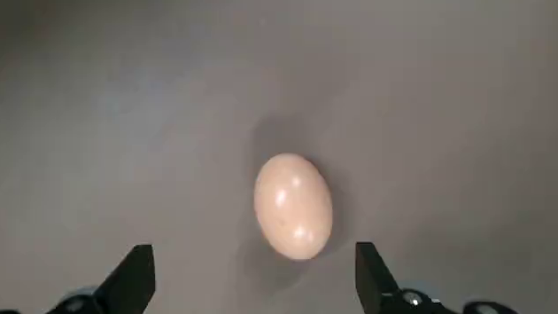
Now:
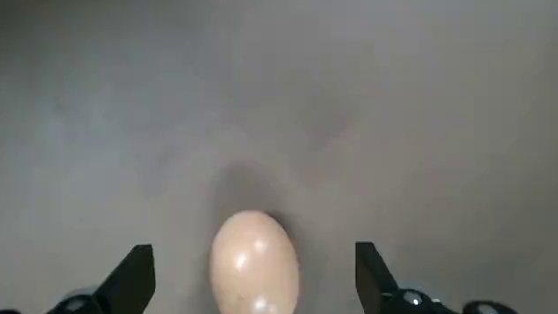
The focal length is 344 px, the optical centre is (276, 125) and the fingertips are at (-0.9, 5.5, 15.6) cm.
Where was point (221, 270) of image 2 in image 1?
[265, 198]
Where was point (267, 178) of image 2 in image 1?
[296, 125]
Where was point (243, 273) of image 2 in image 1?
[283, 203]
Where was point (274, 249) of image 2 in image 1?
[308, 183]
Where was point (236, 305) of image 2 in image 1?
[279, 230]
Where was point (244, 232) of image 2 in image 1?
[283, 169]
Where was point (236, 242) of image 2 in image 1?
[275, 177]
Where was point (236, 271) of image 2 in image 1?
[277, 202]
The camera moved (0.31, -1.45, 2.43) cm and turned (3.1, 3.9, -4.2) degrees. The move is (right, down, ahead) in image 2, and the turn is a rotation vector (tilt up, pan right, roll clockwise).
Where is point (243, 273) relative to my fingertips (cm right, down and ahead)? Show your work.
Match in image 1: (283, 203)
Lens distortion: small
With the camera's turn undone = (283, 203) rotated by (-3.1, -3.9, 4.2) degrees = (253, 222)
Parallax in y = 222 - 273 = -51 px
Pixels from centre = 222 - 125 = 97 px
Depth = (focal length × move down - pixels from centre × move ahead) / parallax = (344 × (-1.45) - 97 × 2.43) / (-51) = (-498.8 - 235.71) / (-51) = -734.51 / (-51) = 14.4 cm
Right of the camera = (x - centre x) × depth / focal length = (243 - 276) × 14.4 / 344 = -1.4 cm
Down from the camera = (y - centre y) × depth / focal length = (273 - 125) × 14.4 / 344 = 6.2 cm
Offset = (right, down, depth) - fingertips = (-1.4, 6.2, 14.4) - (-0.9, 5.5, 15.6) = (-0.5, 0.7, -1.2) cm
Between the fingers? yes
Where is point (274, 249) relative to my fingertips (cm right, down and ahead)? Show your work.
Match in image 1: (308, 183)
Lens distortion: small
With the camera's turn undone = (308, 183) rotated by (-3.1, -3.9, 4.2) degrees = (280, 203)
Parallax in y = 203 - 249 = -46 px
Pixels from centre = 203 - 125 = 78 px
Depth = (focal length × move down - pixels from centre × move ahead) / parallax = (344 × (-1.45) - 78 × 2.43) / (-46) = (-498.8 - 189.54) / (-46) = -688.34 / (-46) = 15.0 cm
Right of the camera = (x - centre x) × depth / focal length = (274 - 276) × 15.0 / 344 = -0.1 cm
Down from the camera = (y - centre y) × depth / focal length = (249 - 125) × 15.0 / 344 = 5.4 cm
Offset = (right, down, depth) - fingertips = (-0.1, 5.4, 15.0) - (-0.9, 5.5, 15.6) = (0.8, -0.1, -0.6) cm
Between the fingers? yes
